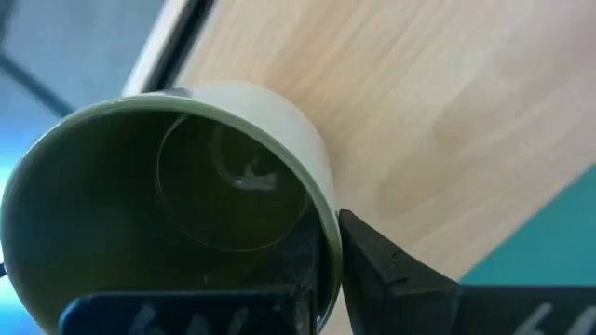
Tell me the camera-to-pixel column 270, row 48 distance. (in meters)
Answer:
Approximately 0.15 m.
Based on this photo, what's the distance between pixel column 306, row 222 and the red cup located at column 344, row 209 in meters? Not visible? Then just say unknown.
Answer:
unknown
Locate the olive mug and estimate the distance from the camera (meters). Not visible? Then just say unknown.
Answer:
column 178, row 199, 0.15 m
